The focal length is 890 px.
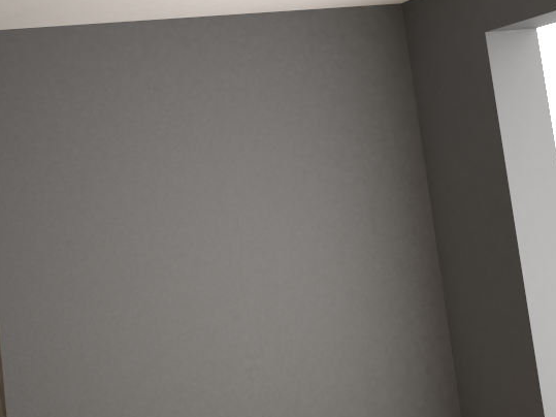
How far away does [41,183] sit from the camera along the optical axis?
4261mm

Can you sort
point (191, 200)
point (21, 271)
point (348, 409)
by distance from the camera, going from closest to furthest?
1. point (21, 271)
2. point (191, 200)
3. point (348, 409)

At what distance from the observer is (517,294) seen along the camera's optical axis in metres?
4.39

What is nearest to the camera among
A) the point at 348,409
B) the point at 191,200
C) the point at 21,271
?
the point at 21,271

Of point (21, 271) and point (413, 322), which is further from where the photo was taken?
point (413, 322)

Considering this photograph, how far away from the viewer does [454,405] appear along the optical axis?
5.06 meters

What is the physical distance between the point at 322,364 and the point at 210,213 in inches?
38.5

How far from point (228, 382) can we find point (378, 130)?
1.53m

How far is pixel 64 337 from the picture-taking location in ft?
14.2

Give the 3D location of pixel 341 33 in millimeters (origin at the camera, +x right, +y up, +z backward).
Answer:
(352, 954, -4812)

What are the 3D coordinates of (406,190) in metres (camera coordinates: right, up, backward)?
(0.70, 0.11, -4.96)

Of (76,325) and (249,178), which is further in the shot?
(249,178)

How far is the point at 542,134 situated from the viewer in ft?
14.3

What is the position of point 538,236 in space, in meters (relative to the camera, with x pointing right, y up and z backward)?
(1.24, -0.12, -4.36)

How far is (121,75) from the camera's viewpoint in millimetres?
4386

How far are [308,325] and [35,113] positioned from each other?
1762 millimetres

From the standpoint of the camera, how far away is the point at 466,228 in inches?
185

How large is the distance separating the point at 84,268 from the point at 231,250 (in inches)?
29.3

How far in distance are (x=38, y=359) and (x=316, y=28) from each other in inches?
85.8

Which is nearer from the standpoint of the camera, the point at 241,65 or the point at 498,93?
the point at 498,93

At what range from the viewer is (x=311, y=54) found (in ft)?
15.6

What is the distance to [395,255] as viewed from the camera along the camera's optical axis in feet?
16.2

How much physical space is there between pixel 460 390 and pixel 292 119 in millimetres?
1714
